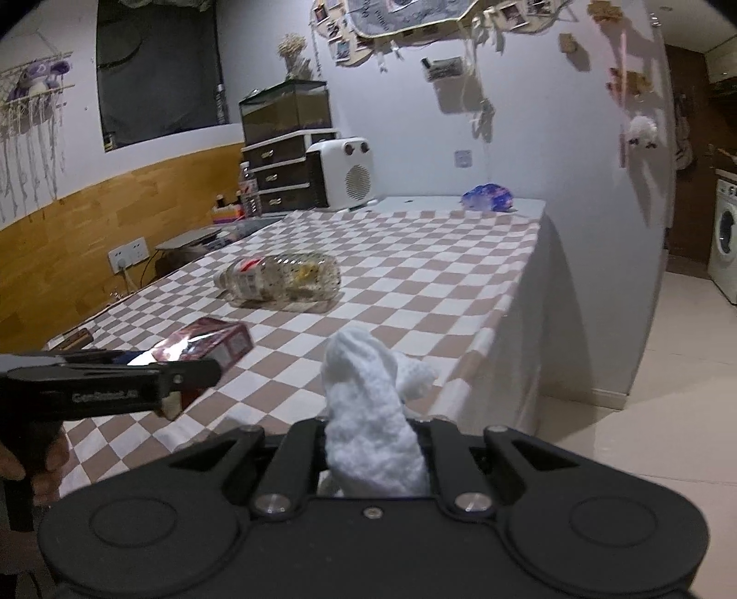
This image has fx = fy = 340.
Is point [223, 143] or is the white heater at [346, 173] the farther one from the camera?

Probably point [223, 143].

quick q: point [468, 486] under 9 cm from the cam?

yes

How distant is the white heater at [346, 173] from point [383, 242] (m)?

Just about 0.428 m.

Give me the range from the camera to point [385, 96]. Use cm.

Around 100.6 cm.

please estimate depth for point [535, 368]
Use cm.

About 75.2 cm from the camera.

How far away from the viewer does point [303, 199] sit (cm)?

I'd estimate 111.4 cm.

